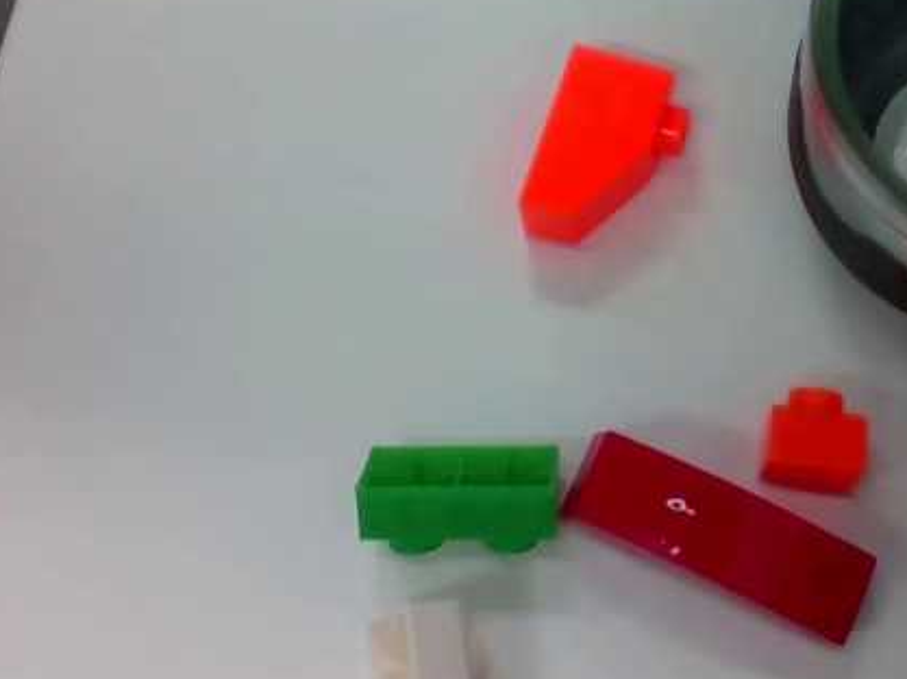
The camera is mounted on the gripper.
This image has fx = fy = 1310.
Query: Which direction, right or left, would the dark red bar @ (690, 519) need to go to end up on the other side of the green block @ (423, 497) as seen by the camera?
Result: left
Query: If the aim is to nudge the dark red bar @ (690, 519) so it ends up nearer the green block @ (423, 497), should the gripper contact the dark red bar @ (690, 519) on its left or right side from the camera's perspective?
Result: right
